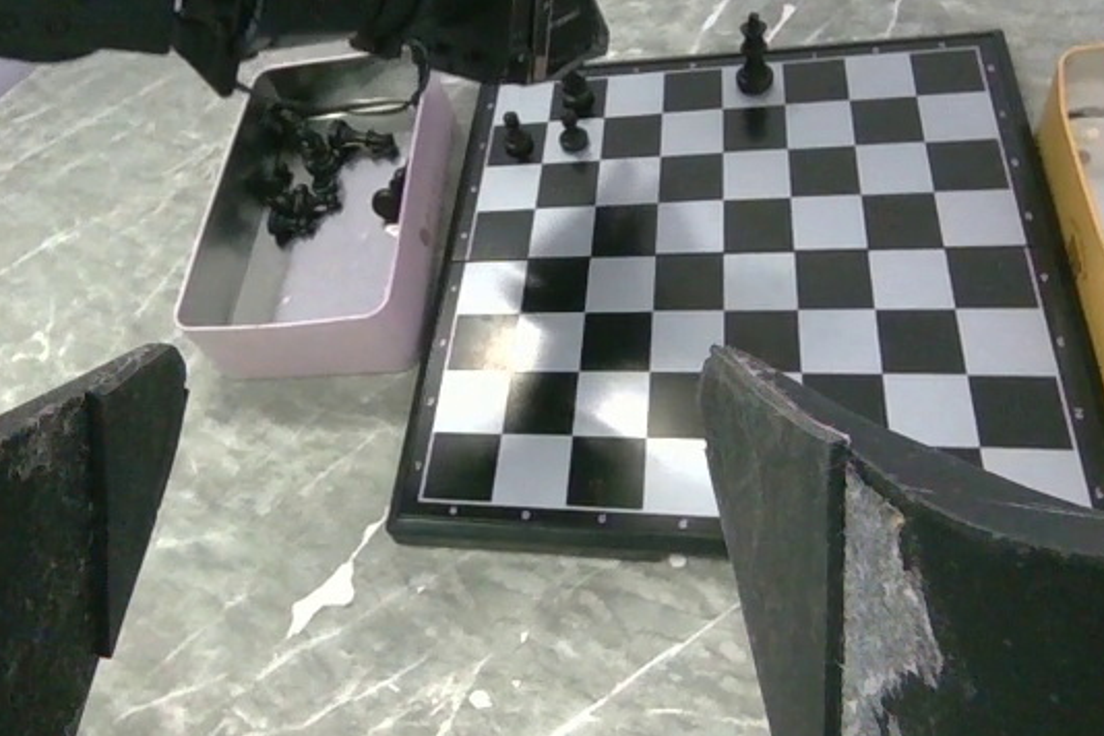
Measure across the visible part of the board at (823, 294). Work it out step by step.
Real size ≈ 28.0 cm
Endpoints: (431, 327), (1068, 275)
Size in pixels = √((1068 − 431)² + (327 − 275)²) = 639 px
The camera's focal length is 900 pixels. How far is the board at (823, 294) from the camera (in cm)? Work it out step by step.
Distance from the camera = focal length × real size ÷ size in pixels = 900 × 28.0 ÷ 639 = 39.4 cm
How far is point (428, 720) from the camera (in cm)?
34.8
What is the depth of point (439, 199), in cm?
49.6
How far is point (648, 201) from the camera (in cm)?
45.3
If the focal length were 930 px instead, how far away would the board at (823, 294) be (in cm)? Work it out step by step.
Distance from the camera = focal length × real size ÷ size in pixels = 930 × 28.0 ÷ 639 = 40.8 cm
